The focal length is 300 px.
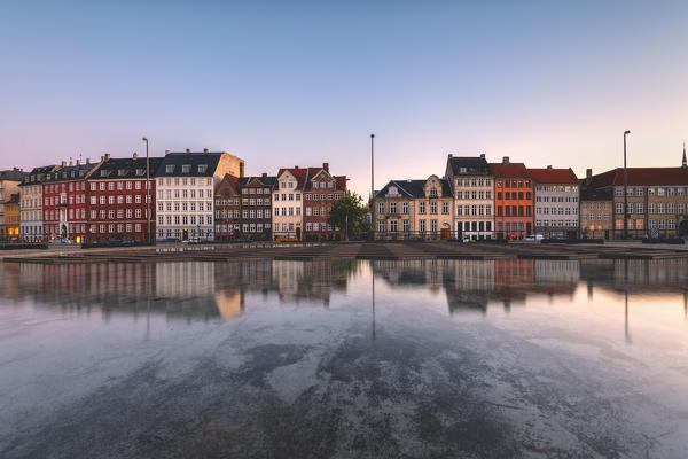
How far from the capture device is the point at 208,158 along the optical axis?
2729 inches

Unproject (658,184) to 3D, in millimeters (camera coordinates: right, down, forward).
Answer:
(64172, -9234, 61875)

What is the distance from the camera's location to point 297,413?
10.3ft

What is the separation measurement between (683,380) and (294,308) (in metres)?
6.71

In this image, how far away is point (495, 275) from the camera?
41.6ft

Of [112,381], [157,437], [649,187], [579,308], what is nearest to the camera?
[157,437]

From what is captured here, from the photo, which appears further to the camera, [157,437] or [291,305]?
[291,305]

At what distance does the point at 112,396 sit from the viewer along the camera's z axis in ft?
11.4

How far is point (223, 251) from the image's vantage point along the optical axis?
2622 cm

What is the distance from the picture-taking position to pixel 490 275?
12.7 metres

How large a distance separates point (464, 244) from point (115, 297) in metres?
39.1

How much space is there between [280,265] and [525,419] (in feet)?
49.0

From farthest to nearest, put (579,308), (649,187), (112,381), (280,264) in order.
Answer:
(649,187), (280,264), (579,308), (112,381)

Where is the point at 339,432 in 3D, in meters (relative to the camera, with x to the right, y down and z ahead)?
(-0.04, 1.90, 2.84)

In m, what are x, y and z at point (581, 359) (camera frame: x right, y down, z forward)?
(3.50, 1.92, 4.47)

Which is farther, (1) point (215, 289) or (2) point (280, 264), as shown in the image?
(2) point (280, 264)

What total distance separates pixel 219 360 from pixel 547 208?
74355 millimetres

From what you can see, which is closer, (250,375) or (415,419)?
(415,419)

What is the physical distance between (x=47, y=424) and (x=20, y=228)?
112m

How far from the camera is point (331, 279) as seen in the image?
12.2m

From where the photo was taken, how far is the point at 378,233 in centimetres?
6125

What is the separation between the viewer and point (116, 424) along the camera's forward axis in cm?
295

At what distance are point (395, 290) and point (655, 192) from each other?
8145cm
